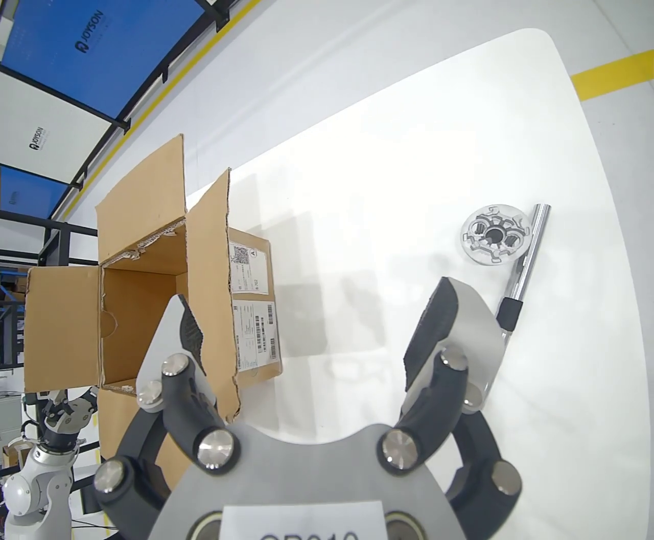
I need to know which is nearer the camera, the round metal disc seen at (493, 235) or point (330, 511).
=> Point (330, 511).
Depth reading at point (327, 357)?
=> About 374 mm.
Please tell me the depth of the metal rod seen at (521, 266) as seen from the camera.
=> About 257 mm.
So how far away from us is point (238, 60) in this picture?
=> About 1587 mm.
Depth estimate for point (491, 376), please.
=> About 80 mm.
Please report the distance between the lens and point (93, 181).
=> About 2645 mm.
Determine whether point (479, 482) is located at a distance greater than 30 mm from the camera. Answer yes or no.
=> Yes.
